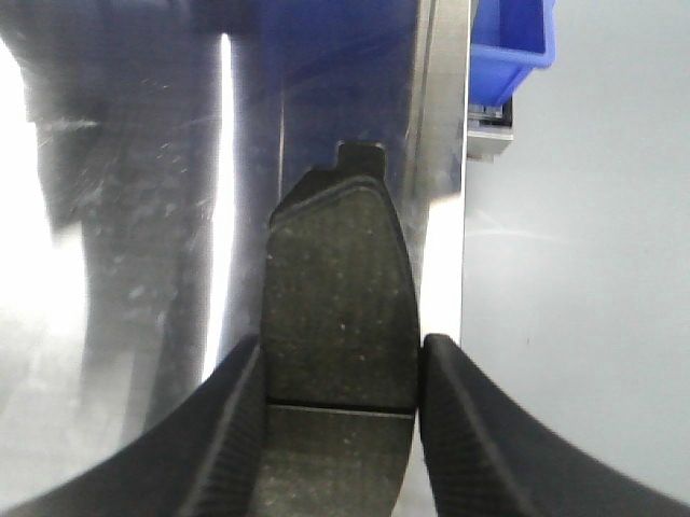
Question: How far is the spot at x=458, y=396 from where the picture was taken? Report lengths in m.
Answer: about 0.091 m

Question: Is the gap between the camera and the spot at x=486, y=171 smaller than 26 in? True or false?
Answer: false

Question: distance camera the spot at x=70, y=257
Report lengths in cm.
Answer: about 31.8 cm

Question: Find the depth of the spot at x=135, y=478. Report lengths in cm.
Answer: about 6.6 cm

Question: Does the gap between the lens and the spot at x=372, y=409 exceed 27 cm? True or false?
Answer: false

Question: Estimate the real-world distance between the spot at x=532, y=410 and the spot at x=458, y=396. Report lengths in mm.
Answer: about 1159 mm

